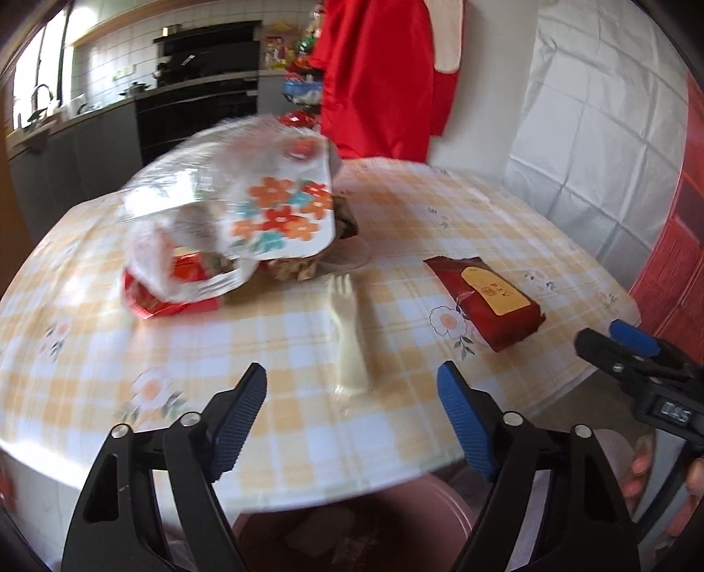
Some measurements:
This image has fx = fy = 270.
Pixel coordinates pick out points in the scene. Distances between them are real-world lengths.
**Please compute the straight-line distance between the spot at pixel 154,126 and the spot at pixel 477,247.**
207.8 cm

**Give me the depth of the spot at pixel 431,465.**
15.3 cm

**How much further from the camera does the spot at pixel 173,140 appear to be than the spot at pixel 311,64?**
85.7 cm

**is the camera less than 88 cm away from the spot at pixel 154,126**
no

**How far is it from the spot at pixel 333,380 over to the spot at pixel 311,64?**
74.7 cm

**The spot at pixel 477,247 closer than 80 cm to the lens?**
yes

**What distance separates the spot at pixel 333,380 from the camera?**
19.2 cm

